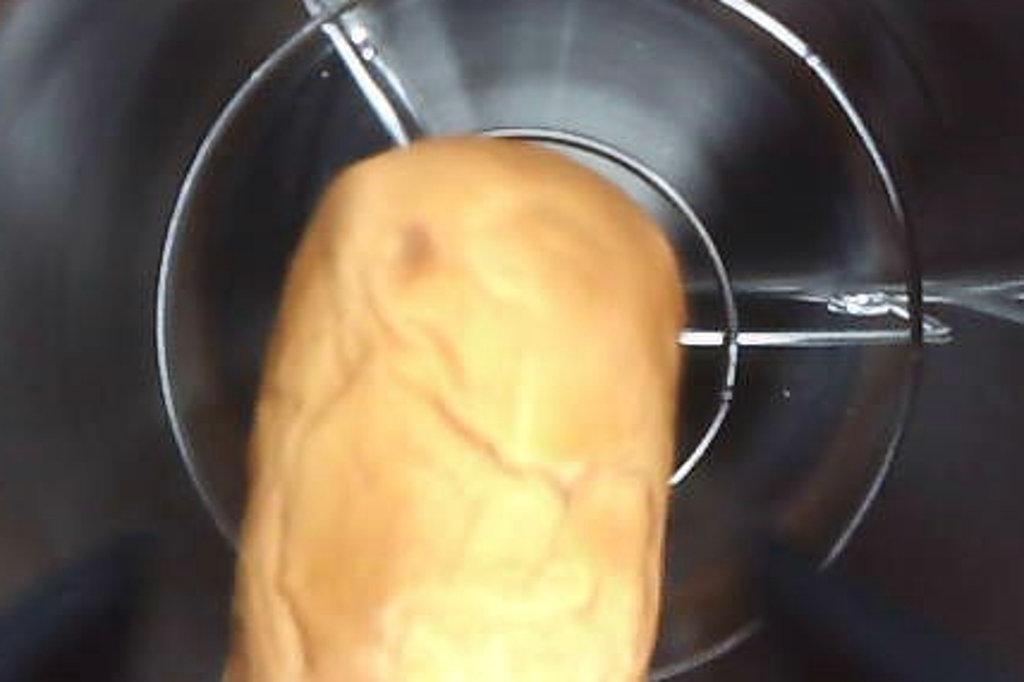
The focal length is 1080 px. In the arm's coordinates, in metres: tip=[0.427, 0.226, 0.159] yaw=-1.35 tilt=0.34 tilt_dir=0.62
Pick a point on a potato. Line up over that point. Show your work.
Potato: at (462, 527)
Where the gripper would land: (453, 565)
Gap right in the image ≈ 0.003 m
Gap up in the image ≈ 0.009 m
Image right, in the arm's axes = (cos(yaw), sin(yaw)) = (cos(-1.35), sin(-1.35)) = (0.219, -0.976)
Image up, in the arm's axes = (-sin(yaw), cos(yaw)) = (0.976, 0.219)
Move = gap right * image right + gap up * image up = 0.003 * (0.219, -0.976) + 0.009 * (0.976, 0.219) = (0.009, -0.001) m
Goal = tip + move = (0.427, 0.226) + (0.009, -0.001) = (0.436, 0.225) m
Length of the move = sqrt(0.009^2 + (-0.001)^2) = 0.009 m
Lined up before the move (within 0.02 m)? 0.009 < 0.02, so yes
